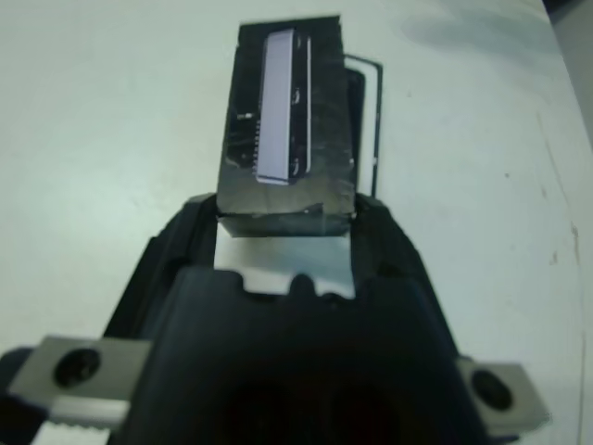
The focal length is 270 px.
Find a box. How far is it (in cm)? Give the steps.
Pixel: (287, 176)
Edges: (226, 126), (349, 126)
Apparent size = 349 - 226 = 123 px
Real size ≈ 5.2 cm
Depth = focal length × real size / apparent size = 270 × 5.2 / 123 = 11.4 cm
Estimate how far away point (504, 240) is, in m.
0.184
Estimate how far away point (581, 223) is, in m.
0.204
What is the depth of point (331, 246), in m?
0.165
